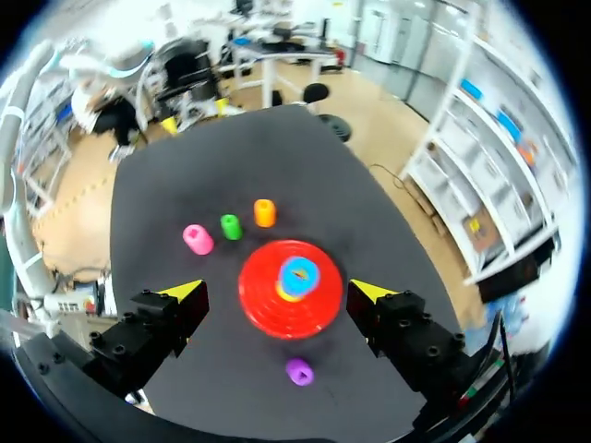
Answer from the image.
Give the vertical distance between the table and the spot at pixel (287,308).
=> 0.022 metres.
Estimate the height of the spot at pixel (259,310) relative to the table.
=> 0.021 metres.
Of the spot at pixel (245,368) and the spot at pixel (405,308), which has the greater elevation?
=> The spot at pixel (405,308).
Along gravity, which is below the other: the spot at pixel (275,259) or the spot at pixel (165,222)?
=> The spot at pixel (165,222).
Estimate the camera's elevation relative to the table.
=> 0.334 metres.
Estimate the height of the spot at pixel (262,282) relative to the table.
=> 0.022 metres.
